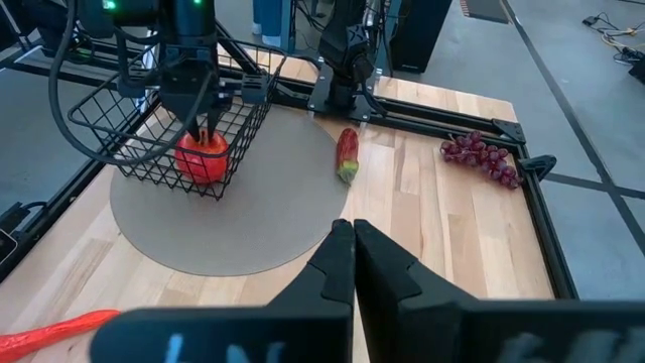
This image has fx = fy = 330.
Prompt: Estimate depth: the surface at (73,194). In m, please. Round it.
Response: 0.48

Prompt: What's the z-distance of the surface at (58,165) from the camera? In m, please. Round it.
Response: 1.42

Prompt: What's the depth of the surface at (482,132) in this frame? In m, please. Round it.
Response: 0.70

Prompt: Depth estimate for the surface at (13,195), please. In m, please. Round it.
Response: 1.29

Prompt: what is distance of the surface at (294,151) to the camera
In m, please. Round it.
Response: 0.60

